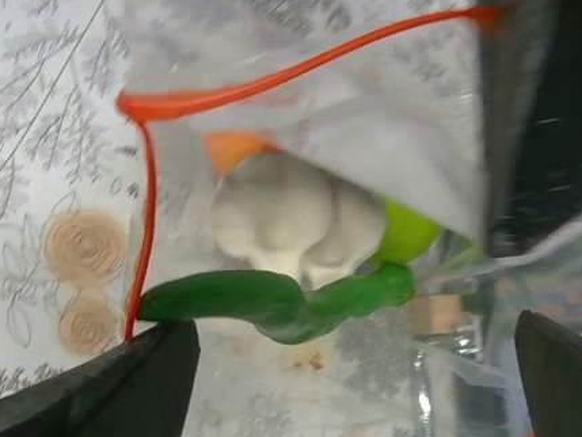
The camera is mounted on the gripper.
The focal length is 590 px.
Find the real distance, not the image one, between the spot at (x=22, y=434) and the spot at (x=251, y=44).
33.0 centimeters
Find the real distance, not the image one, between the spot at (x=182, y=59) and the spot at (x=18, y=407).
29.3 centimeters
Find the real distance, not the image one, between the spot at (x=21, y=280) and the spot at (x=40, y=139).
7.2 centimeters
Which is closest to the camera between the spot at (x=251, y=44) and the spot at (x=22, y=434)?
The spot at (x=22, y=434)
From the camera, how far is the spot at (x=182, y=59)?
35.6 centimeters
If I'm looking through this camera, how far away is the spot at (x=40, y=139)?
31.4 centimeters
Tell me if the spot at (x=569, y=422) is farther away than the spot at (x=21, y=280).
No
